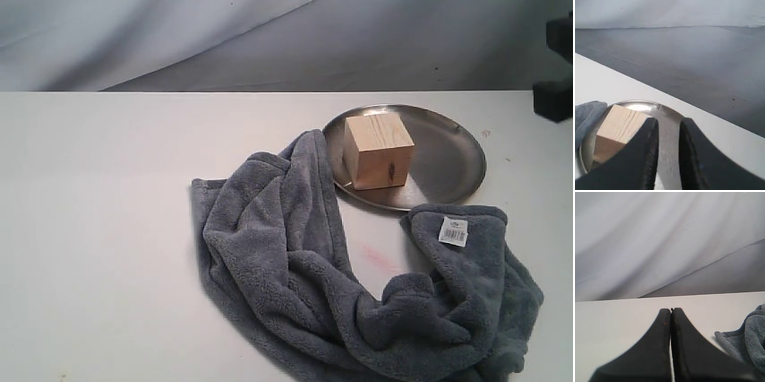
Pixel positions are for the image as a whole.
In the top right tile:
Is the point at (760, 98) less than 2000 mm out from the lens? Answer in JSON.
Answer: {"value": true}
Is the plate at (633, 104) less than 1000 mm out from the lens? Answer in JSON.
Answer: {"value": true}
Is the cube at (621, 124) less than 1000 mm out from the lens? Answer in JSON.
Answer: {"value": true}
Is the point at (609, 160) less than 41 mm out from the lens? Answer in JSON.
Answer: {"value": false}
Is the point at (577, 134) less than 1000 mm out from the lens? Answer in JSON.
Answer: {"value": true}
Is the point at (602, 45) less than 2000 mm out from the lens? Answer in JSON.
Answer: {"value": true}
